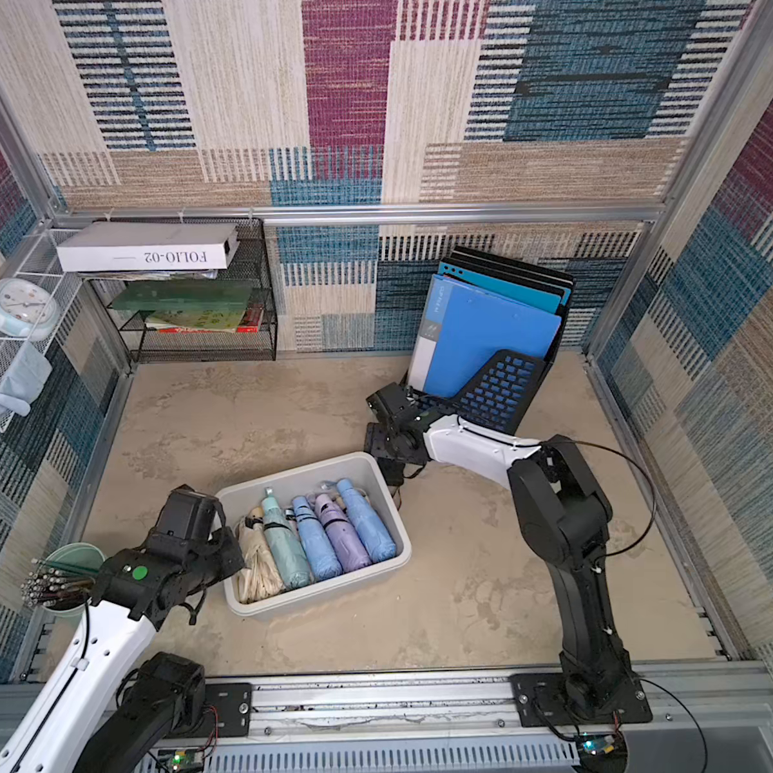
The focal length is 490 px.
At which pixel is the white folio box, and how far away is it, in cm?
(142, 253), 80.1 cm
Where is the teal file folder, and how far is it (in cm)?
(444, 268), 96.0 cm
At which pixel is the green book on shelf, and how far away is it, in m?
(162, 302), 0.950 m
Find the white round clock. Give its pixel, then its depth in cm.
(27, 308), 76.9 cm
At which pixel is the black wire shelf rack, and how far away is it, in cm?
(228, 313), 104.3 cm
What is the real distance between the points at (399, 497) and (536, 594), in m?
0.295
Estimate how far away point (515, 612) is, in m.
0.846
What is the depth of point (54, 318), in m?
0.787
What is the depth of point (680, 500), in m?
0.973
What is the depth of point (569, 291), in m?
0.905
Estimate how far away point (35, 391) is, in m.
0.717
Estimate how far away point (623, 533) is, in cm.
93.4
